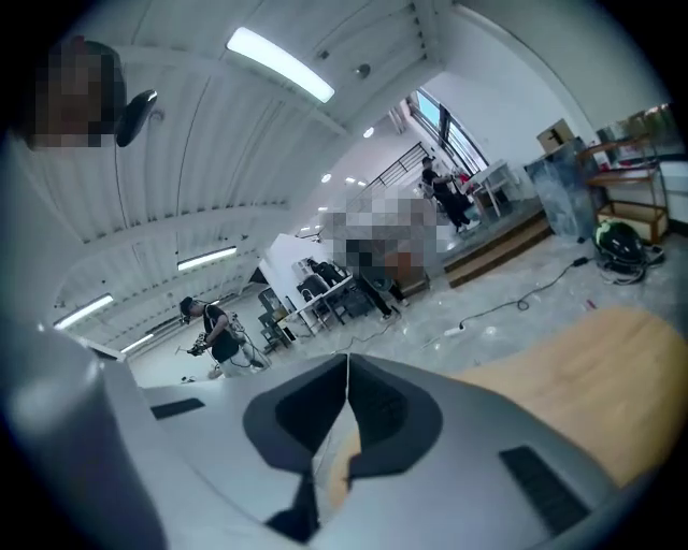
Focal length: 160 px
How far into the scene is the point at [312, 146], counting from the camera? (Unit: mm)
Estimated at 2127mm.
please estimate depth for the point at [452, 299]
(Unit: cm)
About 162.8cm from the camera.
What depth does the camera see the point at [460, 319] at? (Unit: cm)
125.6cm, roughly.
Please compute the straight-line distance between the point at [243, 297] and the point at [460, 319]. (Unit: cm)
Roughly 609.1cm in a straight line.
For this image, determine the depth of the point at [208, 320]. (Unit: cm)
About 135.2cm from the camera.
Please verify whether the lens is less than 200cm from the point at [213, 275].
no
